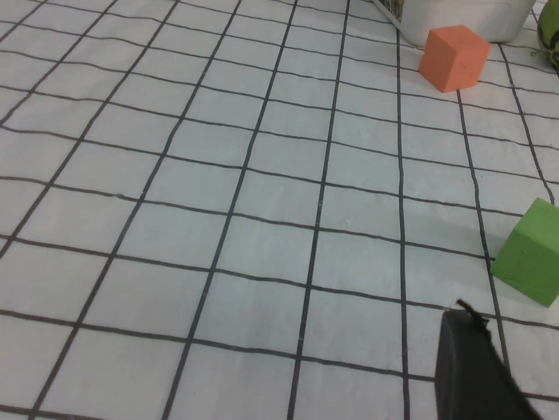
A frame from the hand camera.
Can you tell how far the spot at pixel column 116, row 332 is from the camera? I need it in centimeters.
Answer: The depth is 23.7 cm.
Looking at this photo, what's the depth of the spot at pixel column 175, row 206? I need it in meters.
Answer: 0.298 m, roughly.
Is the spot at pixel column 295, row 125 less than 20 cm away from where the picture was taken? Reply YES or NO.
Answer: NO
